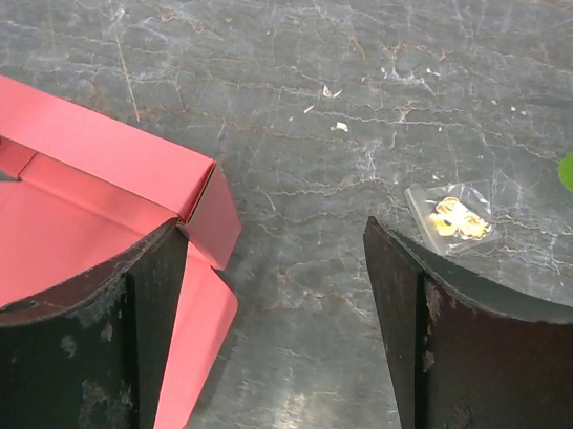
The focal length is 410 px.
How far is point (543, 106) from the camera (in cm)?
27.1
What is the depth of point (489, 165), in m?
0.25
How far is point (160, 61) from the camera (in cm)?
25.7
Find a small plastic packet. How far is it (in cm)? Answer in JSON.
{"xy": [452, 213], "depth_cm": 23.7}
